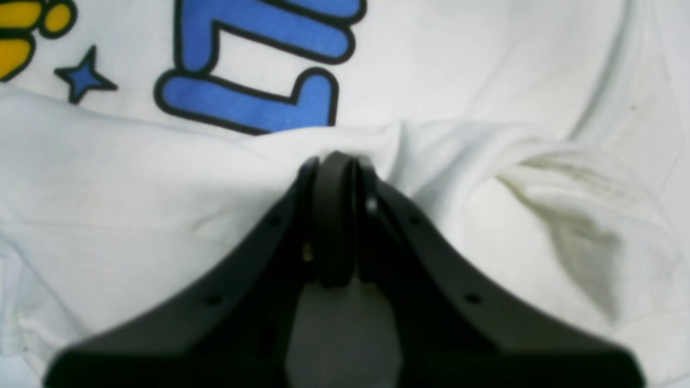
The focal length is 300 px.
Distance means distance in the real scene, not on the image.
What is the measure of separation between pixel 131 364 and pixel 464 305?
5.4 cm

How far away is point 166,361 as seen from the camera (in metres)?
0.039

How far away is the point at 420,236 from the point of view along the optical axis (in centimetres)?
7.7

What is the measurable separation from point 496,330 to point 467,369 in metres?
0.015

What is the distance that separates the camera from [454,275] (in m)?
0.064

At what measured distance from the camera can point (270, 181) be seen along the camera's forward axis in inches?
4.91

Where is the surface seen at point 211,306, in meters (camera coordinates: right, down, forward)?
(-0.025, 0.021, 0.056)

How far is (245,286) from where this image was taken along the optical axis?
0.062m

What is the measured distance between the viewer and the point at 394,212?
3.41 inches

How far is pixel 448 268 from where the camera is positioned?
67 millimetres

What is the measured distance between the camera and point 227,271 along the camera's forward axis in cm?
6.6

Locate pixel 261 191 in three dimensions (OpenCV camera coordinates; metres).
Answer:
(-0.035, -0.001, 0.124)

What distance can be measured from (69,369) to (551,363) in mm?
65

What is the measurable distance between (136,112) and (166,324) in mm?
128

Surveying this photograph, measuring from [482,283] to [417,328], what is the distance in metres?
0.021

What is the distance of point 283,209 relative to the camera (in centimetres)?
9.0

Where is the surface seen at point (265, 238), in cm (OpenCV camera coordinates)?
(-2.1, 1.2, 7.8)
